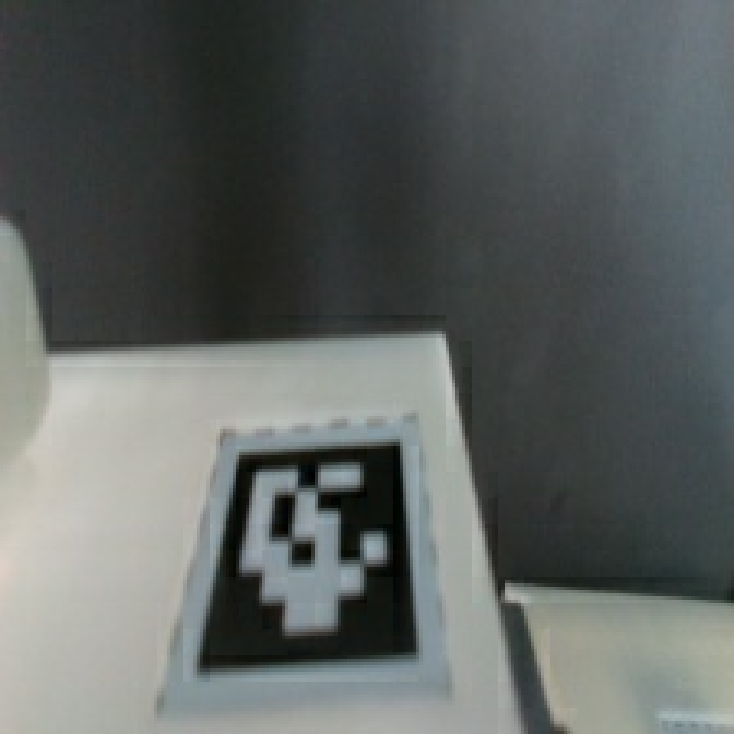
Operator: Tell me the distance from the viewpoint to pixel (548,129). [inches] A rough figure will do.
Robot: It's roughly 5 inches from the lens.
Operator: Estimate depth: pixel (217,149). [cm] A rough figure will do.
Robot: It's roughly 12 centimetres from the lens.
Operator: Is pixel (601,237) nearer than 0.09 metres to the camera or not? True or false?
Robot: False
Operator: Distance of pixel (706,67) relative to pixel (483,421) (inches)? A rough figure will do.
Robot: Best guess: 3 inches.
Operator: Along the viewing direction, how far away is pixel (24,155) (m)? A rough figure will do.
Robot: Its depth is about 0.12 metres.
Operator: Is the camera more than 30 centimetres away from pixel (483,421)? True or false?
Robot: False
